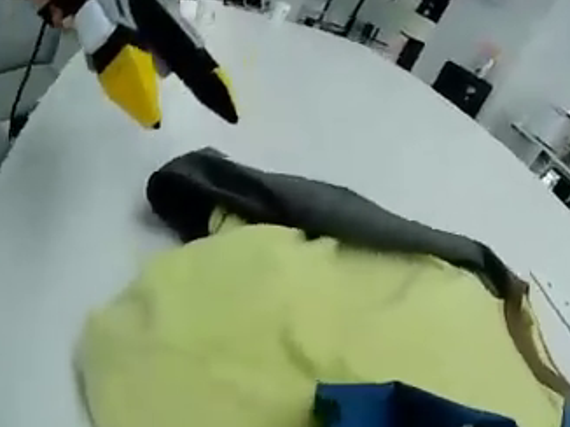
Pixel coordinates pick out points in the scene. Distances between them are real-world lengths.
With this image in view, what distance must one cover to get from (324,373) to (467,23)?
3241 mm

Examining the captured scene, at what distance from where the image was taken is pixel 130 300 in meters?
0.16

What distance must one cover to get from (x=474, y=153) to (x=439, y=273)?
0.56 metres

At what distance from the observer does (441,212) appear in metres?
0.41

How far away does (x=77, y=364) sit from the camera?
147 mm

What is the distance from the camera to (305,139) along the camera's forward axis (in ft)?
1.43

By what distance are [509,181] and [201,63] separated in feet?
2.28

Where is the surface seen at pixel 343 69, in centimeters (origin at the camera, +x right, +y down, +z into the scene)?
(14.3, -38.3, 90.5)

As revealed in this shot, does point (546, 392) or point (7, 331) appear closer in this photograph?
point (7, 331)

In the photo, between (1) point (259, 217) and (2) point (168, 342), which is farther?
(1) point (259, 217)

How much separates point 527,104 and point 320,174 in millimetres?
2854

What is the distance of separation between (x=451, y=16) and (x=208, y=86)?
3.25 metres

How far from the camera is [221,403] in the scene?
13.8 cm

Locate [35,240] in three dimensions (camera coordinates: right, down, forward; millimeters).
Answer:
(-159, 8, 198)

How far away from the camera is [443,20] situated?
274.3 cm

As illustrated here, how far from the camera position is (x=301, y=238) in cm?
24.6

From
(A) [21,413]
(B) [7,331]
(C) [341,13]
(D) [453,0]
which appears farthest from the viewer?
(C) [341,13]

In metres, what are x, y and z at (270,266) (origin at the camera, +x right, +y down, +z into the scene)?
(-0.008, 0.030, 0.209)

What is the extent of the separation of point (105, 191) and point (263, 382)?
0.18m

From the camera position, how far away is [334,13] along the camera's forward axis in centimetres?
559.9

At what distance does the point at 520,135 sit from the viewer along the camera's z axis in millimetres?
2491

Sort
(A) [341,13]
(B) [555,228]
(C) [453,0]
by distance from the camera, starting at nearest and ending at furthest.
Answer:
(B) [555,228] → (C) [453,0] → (A) [341,13]
